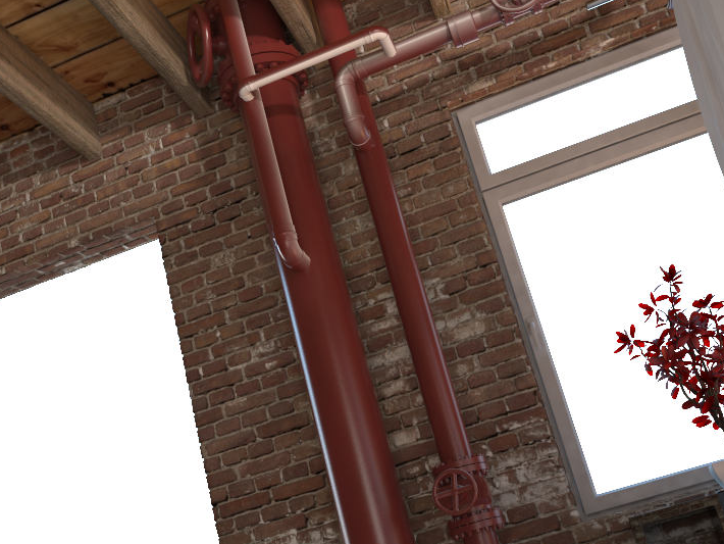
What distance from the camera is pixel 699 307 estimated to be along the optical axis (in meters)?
3.21

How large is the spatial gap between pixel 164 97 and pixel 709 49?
2884mm

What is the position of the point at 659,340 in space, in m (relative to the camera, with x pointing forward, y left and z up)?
(3.10, -1.03, -0.24)

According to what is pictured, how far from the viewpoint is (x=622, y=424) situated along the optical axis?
3388 mm

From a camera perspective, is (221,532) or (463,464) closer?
(463,464)

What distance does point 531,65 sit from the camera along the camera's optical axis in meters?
3.81

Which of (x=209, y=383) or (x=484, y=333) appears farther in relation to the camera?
(x=209, y=383)

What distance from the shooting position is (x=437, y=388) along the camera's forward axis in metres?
3.28

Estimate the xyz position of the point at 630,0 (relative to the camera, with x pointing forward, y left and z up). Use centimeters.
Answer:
(377, -110, 111)

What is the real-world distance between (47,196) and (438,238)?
1.95 m

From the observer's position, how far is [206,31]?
3.77 m

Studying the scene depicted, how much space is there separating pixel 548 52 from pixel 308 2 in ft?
3.56

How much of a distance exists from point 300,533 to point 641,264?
171cm

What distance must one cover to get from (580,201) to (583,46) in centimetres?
65

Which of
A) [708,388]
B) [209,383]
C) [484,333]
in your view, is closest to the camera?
[708,388]

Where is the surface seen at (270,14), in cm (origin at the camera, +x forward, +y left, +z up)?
(395, 40, 110)

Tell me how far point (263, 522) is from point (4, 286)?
185 centimetres

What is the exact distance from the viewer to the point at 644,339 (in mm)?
3455

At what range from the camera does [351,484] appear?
321 centimetres

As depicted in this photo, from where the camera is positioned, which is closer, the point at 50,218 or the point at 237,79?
the point at 237,79

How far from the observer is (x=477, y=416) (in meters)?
3.46

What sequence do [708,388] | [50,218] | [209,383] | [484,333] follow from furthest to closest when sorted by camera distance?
[50,218] > [209,383] > [484,333] > [708,388]

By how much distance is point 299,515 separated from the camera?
355 cm
